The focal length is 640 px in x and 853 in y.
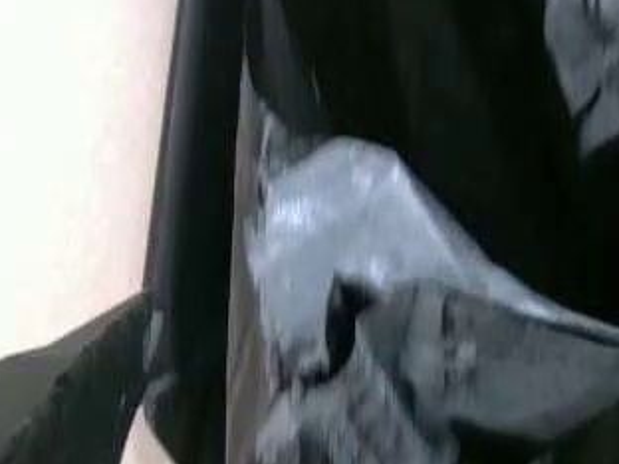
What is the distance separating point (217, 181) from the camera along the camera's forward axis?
0.792ft

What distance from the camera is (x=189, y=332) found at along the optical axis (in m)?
0.237

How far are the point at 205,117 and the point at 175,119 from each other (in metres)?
0.011

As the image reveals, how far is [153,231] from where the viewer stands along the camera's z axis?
9.55 inches

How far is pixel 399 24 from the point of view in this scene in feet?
0.848

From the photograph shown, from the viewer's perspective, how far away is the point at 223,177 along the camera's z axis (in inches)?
9.56

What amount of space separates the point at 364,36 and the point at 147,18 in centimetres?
8.2

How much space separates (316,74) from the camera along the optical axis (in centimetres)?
24.7

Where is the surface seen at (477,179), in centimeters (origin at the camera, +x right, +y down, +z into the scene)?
(7.2, -1.7, 27.0)

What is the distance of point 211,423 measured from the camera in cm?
24.2

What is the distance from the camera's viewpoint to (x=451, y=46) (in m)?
0.264

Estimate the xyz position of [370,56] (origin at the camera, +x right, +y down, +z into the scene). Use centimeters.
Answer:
(2.5, -5.1, 25.6)

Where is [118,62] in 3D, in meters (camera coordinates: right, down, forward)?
(-0.070, -0.047, 0.249)

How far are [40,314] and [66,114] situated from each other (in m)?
0.055

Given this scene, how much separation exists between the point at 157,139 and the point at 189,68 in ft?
0.089

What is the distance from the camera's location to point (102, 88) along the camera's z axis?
0.246 m
